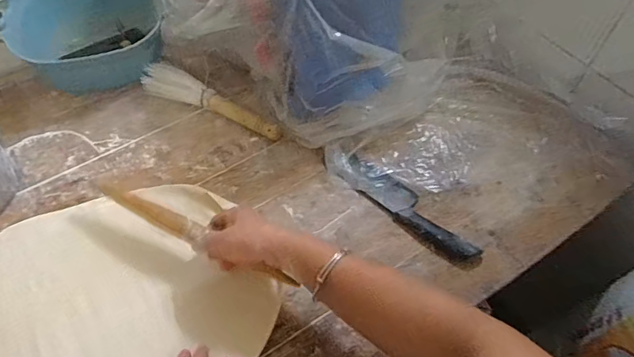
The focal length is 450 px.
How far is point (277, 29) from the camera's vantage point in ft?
1.863

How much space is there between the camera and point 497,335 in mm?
376

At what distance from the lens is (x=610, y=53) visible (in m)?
0.666

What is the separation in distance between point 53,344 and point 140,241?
0.148 m

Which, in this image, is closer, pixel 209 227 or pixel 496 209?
pixel 209 227

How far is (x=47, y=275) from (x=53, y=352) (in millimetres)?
97

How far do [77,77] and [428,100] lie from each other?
0.594 metres

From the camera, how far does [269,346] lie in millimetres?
513

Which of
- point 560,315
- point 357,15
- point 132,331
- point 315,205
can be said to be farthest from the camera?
point 560,315

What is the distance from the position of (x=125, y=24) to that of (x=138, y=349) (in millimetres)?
594

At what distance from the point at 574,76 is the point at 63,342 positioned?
0.825 meters

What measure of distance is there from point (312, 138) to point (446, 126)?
21.6cm

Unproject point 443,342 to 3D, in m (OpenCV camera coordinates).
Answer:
(0.110, 0.143, 0.391)

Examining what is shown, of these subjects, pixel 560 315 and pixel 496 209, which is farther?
pixel 560 315

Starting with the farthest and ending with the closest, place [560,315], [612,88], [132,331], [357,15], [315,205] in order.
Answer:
[560,315]
[612,88]
[315,205]
[357,15]
[132,331]

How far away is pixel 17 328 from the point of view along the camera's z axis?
505mm

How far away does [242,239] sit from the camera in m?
0.492

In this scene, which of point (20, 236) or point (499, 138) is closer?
point (20, 236)

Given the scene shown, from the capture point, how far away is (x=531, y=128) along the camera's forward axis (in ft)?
2.358

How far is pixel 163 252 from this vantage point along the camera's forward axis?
573 mm

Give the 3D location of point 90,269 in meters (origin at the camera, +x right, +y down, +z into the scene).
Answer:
(-0.285, 0.114, 0.558)

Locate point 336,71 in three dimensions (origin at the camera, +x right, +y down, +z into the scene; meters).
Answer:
(0.026, -0.143, 0.603)

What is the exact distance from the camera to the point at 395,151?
688 mm
